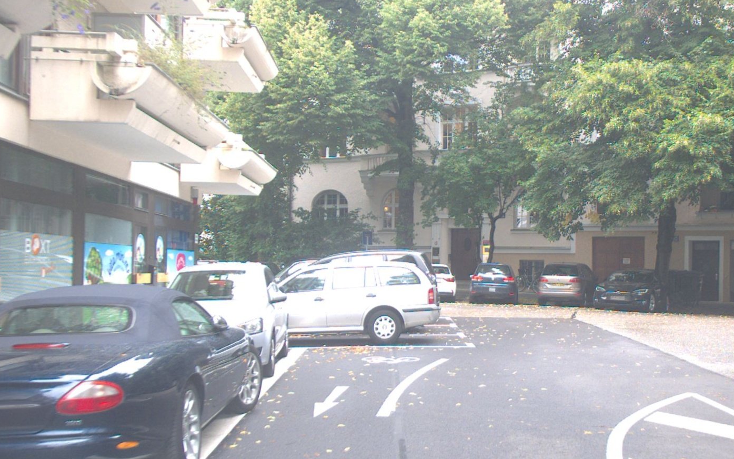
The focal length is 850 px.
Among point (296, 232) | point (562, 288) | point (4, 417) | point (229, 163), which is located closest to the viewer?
point (4, 417)

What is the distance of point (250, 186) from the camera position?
22064mm

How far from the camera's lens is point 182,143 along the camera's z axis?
14801 millimetres

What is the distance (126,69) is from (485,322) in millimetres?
11416

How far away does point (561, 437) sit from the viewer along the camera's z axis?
7.14 m

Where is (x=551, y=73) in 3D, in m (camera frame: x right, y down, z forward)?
(6.60, -5.29, 30.11)

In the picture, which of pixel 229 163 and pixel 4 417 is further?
pixel 229 163

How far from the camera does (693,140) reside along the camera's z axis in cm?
2479

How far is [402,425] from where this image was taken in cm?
765

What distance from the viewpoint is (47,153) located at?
1284 cm

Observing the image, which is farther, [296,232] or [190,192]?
[296,232]

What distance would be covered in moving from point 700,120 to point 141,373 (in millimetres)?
22747

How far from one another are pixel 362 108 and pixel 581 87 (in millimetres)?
8849

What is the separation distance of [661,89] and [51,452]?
24952 millimetres

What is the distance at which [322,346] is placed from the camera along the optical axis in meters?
15.0

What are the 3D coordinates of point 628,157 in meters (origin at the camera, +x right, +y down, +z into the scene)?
(8.16, -2.14, 26.07)

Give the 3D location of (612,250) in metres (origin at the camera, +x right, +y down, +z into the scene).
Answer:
(11.44, 0.92, 38.83)

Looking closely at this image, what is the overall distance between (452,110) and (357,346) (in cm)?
2933

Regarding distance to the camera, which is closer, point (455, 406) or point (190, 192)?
point (455, 406)

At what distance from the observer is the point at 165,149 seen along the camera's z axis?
14.8 m

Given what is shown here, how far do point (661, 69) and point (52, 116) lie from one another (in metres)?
20.5

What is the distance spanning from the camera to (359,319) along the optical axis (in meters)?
15.5

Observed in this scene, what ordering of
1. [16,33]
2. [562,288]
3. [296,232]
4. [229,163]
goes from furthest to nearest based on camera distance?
[296,232] → [562,288] → [229,163] → [16,33]
